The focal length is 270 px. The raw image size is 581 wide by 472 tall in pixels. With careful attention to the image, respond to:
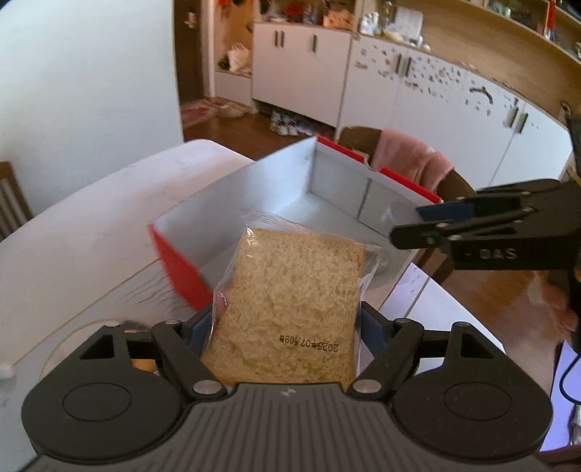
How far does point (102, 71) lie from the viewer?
717 millimetres

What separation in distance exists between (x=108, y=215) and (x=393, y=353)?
45.2 centimetres

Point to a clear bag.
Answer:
(294, 286)

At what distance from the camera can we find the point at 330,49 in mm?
1526

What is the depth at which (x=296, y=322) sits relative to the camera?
0.128m

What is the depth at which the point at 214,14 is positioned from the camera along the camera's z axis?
74.83 inches

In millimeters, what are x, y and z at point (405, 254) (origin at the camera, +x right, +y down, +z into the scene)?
(167, 17, 359)

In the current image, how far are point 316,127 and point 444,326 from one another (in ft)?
6.812

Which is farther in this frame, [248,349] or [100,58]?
[100,58]

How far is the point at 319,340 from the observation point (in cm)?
12.3

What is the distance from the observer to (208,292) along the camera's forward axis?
8.02 inches

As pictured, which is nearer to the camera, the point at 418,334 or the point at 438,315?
the point at 418,334

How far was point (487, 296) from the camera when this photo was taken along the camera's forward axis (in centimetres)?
119.6

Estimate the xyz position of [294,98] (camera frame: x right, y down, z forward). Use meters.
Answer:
(0.062, -1.160, 1.991)

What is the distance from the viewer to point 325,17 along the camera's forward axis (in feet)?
5.040

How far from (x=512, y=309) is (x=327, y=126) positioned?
72.58 inches

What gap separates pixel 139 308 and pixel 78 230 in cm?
20.7

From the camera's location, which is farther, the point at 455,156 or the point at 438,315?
the point at 455,156
